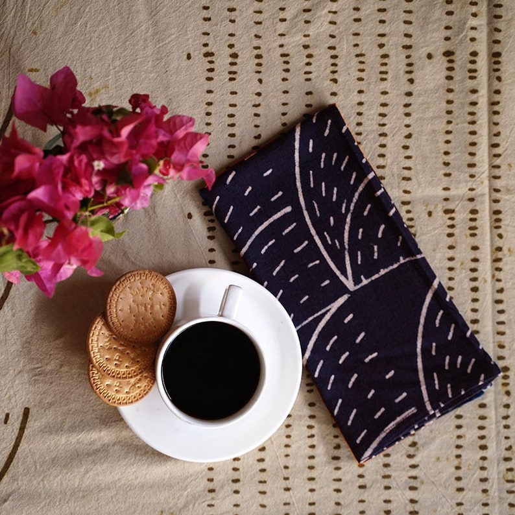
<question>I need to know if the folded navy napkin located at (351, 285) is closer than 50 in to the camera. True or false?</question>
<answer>True</answer>
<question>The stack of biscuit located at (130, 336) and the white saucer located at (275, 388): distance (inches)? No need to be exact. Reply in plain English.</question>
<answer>The distance from the stack of biscuit located at (130, 336) to the white saucer located at (275, 388) is 5 in.</answer>
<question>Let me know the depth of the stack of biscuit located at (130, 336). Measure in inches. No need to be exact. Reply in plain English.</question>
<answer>From the viewpoint of this photo, the stack of biscuit located at (130, 336) is 25 in away.</answer>
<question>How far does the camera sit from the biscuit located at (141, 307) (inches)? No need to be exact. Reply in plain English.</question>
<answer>The biscuit located at (141, 307) lies at roughly 25 in from the camera.</answer>
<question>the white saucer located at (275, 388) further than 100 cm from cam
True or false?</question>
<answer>False</answer>
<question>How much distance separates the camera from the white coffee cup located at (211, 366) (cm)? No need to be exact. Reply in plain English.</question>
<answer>The estimated depth of the white coffee cup located at (211, 366) from the camera is 64 cm.</answer>
